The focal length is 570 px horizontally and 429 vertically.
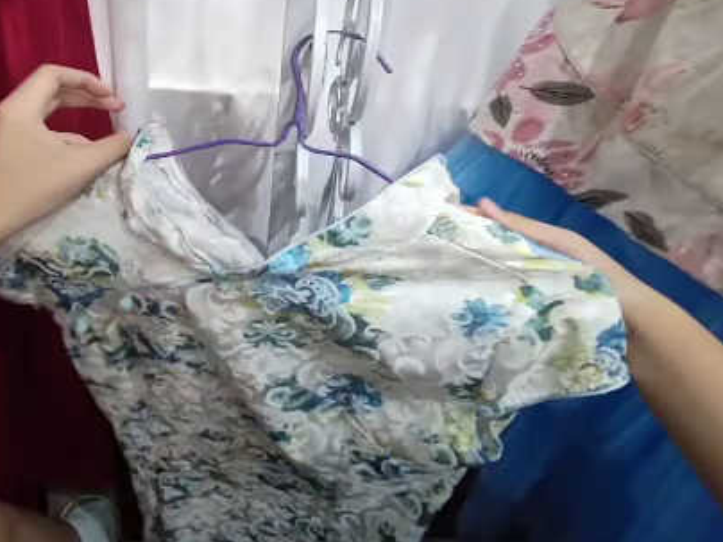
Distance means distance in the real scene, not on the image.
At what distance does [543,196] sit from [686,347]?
0.304 metres

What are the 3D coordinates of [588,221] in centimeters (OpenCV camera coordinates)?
(20.4, -6.3, 55.1)

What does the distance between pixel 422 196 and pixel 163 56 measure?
1.610 ft

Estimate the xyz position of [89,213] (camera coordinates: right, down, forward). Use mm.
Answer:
(-187, -50, 380)

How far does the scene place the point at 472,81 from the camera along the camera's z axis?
0.671 meters

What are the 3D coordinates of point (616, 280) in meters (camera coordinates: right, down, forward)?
(0.146, 0.003, 0.366)

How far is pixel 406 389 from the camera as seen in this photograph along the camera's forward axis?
0.414 m

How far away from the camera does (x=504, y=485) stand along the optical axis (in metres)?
0.753

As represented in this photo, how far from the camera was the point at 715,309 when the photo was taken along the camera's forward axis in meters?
0.442

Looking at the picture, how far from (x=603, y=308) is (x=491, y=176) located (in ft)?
0.975

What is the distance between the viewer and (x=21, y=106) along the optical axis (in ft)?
1.069

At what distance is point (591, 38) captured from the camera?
20.28 inches

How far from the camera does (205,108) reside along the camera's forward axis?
0.690 meters

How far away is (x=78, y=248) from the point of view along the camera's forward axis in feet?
1.278

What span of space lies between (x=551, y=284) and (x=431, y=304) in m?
0.071

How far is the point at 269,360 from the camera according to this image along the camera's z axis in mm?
420

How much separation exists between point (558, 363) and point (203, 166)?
0.593 meters
